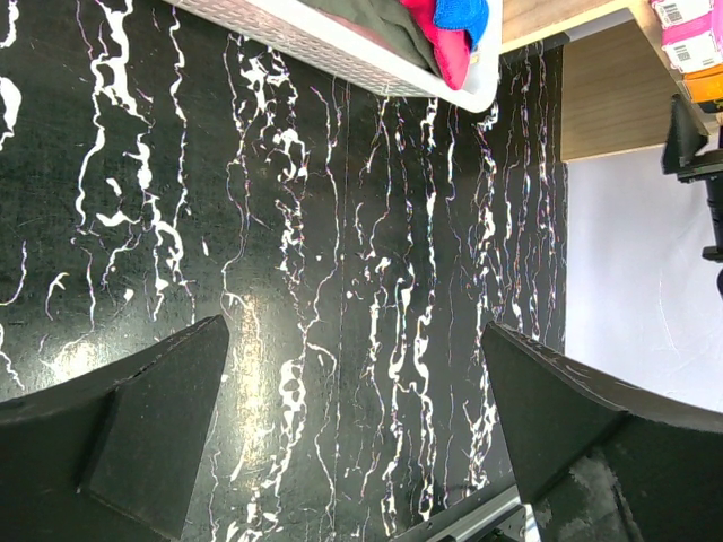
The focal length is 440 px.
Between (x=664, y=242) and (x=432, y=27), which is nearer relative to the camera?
(x=432, y=27)

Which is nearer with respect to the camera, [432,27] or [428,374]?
[432,27]

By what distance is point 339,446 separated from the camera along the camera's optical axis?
0.403 metres

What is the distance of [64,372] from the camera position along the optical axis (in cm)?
25.5

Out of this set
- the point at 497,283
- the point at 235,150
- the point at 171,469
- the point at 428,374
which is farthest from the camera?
the point at 497,283

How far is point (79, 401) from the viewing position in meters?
0.076

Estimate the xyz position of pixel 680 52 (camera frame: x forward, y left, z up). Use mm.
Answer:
(357, -260, 182)

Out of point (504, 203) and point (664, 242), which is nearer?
point (504, 203)

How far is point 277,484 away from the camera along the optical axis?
1.173ft

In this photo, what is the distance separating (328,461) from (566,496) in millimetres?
334

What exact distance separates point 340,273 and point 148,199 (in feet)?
0.568

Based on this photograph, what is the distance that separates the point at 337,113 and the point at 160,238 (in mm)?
196

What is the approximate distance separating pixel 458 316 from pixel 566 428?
44.6cm

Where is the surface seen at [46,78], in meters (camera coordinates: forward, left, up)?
(0.247, 0.180, 0.112)

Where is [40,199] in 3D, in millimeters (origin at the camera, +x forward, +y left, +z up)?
(246, 182, 43)

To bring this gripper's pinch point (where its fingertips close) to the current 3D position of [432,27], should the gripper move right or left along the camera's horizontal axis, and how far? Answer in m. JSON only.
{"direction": "right", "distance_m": 0.045}

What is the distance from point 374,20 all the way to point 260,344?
0.788 feet

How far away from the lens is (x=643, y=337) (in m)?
0.717

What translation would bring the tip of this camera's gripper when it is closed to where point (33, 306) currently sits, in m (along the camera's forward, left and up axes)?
(0.095, 0.183, 0.002)

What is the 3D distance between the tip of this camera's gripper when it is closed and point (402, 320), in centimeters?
31.7

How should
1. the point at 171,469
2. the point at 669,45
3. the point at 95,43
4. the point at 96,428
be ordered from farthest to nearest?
the point at 669,45 → the point at 95,43 → the point at 171,469 → the point at 96,428

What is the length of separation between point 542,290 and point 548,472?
64.1cm

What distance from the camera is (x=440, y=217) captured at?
504mm

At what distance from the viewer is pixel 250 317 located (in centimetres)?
33.8

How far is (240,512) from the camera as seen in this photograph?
33.4cm

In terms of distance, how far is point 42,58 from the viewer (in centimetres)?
24.6

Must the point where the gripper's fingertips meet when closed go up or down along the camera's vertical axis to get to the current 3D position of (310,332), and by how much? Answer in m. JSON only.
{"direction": "down", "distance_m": 0.030}
